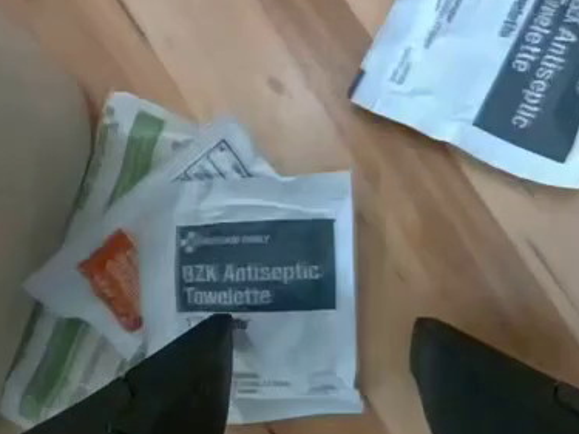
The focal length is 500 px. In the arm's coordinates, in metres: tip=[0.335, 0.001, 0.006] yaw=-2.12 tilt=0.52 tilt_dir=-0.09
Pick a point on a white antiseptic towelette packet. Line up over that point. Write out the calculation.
White antiseptic towelette packet: pixel (253, 291)
Going straight down, the gripper lands at: (337, 347)
Gap right in the picture ≈ -0.018 m
Gap up in the picture ≈ 0.012 m
Picture right, in the arm's axes = (cos(yaw), sin(yaw)) = (cos(-2.12), sin(-2.12)) = (-0.522, -0.853)
Picture up, in the arm's axes = (-sin(yaw), cos(yaw)) = (0.853, -0.522)
Move = gap right × picture right + gap up × picture up = -0.018 × (-0.522, -0.853) + 0.012 × (0.853, -0.522) = (0.020, 0.009) m
New position = tip + move = (0.335, 0.001) + (0.020, 0.009) = (0.355, 0.010) m
Distance to move = √(0.020² + 0.009²) = 0.022 m
Lined up before the move (within 0.02 m)? 0.022 ≥ 0.02, so no
